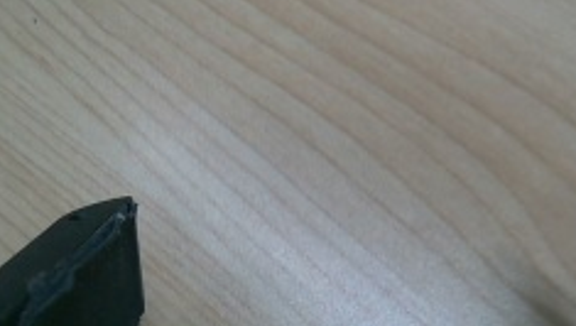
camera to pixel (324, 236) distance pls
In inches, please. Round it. ~5 in
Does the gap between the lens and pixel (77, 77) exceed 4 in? yes
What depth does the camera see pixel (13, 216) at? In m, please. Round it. ~0.12 m
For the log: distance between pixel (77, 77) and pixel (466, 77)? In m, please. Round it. ~0.10 m
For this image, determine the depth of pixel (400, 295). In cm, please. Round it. ~11 cm
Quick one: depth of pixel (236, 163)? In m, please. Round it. ~0.13 m
